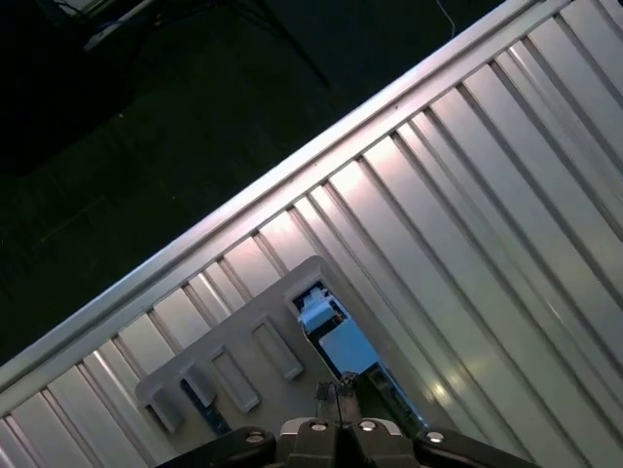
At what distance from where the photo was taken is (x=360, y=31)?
1.20 m

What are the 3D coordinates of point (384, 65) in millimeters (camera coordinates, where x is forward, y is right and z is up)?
(1196, 230, 540)

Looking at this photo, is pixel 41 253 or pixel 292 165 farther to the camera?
pixel 41 253

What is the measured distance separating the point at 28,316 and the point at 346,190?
120.6 centimetres

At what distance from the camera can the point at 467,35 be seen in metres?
0.36

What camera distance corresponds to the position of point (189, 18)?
1.18 metres

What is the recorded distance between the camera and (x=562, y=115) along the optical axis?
1.191ft

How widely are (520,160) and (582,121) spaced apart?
7.1 cm

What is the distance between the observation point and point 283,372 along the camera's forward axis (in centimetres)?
33.4

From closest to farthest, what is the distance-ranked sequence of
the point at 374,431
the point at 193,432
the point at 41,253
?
the point at 374,431 → the point at 193,432 → the point at 41,253

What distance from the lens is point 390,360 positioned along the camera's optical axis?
1.147ft

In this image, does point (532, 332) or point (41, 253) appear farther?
point (41, 253)

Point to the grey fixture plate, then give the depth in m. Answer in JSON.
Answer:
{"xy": [238, 342], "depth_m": 0.340}

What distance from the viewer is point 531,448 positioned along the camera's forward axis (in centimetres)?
35.3

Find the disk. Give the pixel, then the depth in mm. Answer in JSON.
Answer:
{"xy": [329, 331], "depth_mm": 197}

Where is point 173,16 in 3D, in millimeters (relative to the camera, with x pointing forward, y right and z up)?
(1102, -394, 644)

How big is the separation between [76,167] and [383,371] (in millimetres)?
1241

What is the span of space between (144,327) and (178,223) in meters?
0.85

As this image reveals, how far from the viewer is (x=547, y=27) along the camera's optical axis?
0.37 meters
